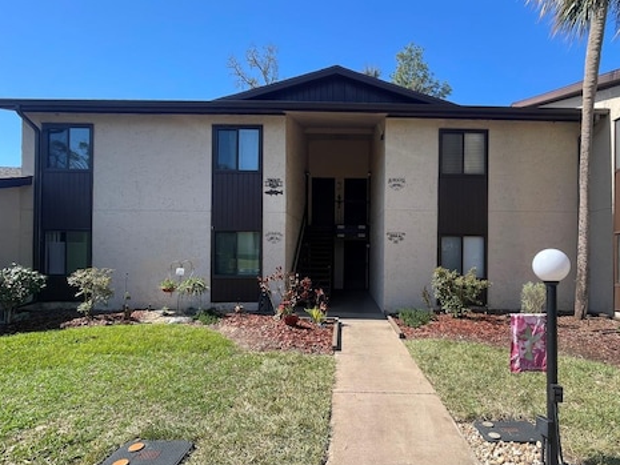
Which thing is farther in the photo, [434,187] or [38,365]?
[434,187]

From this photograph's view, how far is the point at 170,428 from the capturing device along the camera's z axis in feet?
14.4

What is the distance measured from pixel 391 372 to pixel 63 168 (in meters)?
10.7

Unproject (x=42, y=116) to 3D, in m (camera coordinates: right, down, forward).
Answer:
(-7.23, -3.14, 12.52)

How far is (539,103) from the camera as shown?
1391cm

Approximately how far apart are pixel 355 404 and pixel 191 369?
8.65 ft

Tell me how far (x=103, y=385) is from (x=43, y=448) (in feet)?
5.58

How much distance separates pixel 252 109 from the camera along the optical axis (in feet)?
38.3

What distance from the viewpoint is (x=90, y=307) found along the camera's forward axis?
10.6 m

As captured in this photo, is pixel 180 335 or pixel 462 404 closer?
pixel 462 404

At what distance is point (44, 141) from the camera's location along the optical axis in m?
12.6

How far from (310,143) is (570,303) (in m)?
11.2

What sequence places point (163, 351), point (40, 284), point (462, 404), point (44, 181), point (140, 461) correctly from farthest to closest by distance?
point (44, 181)
point (40, 284)
point (163, 351)
point (462, 404)
point (140, 461)

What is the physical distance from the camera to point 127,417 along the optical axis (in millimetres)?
4714

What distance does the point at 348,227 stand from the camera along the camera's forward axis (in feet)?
51.7

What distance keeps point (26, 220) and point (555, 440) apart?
13624mm

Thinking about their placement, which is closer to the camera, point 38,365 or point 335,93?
point 38,365

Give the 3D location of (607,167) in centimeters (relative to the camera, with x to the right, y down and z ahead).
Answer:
(799, -176, 1068)

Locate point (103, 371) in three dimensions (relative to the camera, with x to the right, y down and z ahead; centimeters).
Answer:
(-294, 201, 638)

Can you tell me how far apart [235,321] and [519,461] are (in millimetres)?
7362

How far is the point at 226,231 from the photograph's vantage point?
39.2 ft

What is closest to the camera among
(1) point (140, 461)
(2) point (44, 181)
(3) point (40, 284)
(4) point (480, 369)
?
(1) point (140, 461)

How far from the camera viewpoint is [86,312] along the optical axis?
10849mm
